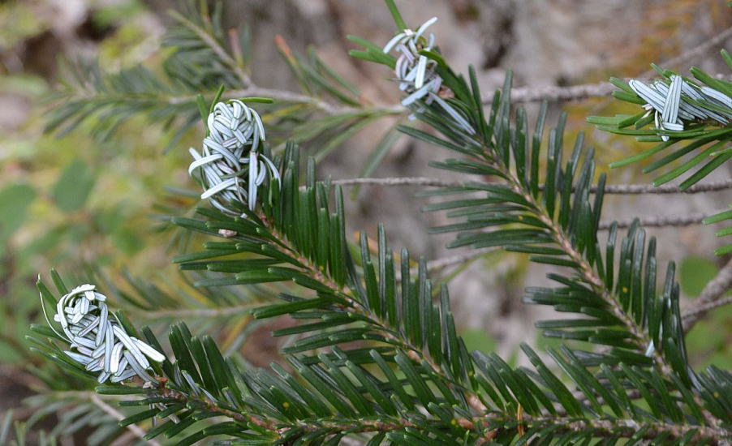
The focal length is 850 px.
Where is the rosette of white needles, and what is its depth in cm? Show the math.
Pixel: (101, 338)
Endpoints: (41, 298), (153, 380)
Size in pixels = sqrt((153 - 41)^2 + (380 - 298)^2) = 139 px
Physical size: about 4.0 cm
Distance from the camera = focal length * physical size / size in pixels = 850 * 4.0 / 139 = 24.5 cm
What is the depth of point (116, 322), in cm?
24.8
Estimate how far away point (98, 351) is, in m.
0.242
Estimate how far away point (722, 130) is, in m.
0.237
